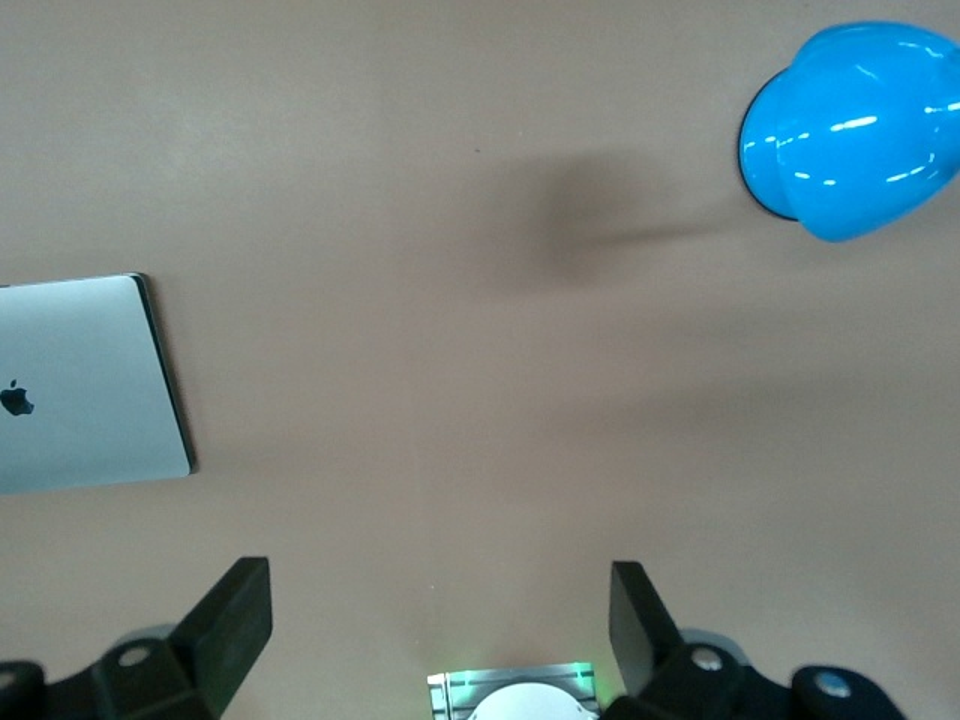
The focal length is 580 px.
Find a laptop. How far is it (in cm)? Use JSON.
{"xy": [87, 408], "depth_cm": 58.0}
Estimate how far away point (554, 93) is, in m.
0.524
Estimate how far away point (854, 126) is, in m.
0.306
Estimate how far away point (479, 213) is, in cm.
54.9
